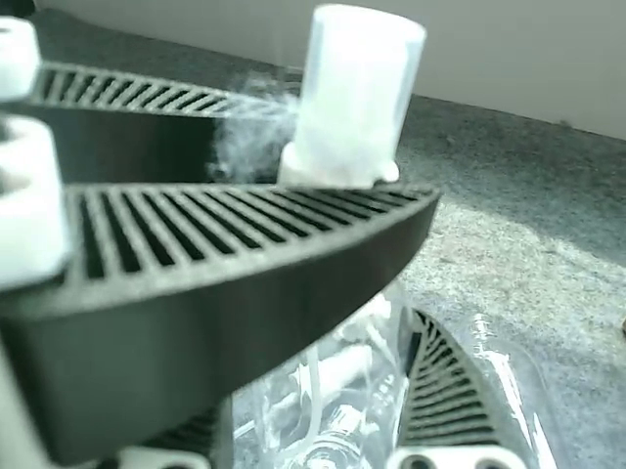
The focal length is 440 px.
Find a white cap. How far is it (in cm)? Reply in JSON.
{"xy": [364, 49], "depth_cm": 6.8}
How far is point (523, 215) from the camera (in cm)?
31.7
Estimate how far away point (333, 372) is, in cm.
9.9
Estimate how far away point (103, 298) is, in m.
0.038
